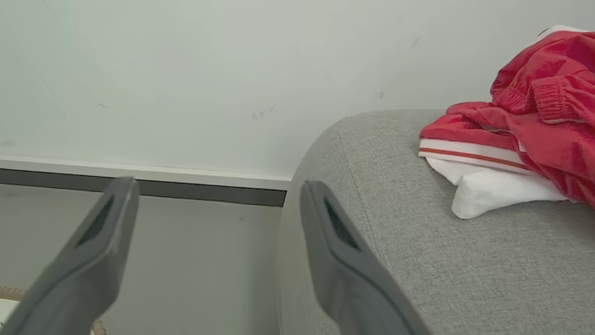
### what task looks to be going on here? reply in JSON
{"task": "probably picking up clothes from the sofa", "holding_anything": false}

### how far apart the sofa at [529, 301] and the surface at [133, 52]
The distance is about 62.2 cm.

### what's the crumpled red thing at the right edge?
a piece of clothing

### From the viewpoint of this shot, is the surface at [153, 141] under 50 cm away?
no

### The surface at [322, 128] and the sofa at [529, 301]: which of them is farther from the lens?
The surface at [322, 128], by depth.

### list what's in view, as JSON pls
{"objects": ["gripper fingers", "grey upholstered seat", "red and white clothes", "white wall", "baseboard", "grey floor"]}

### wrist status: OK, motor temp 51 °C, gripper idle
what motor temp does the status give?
51 °C

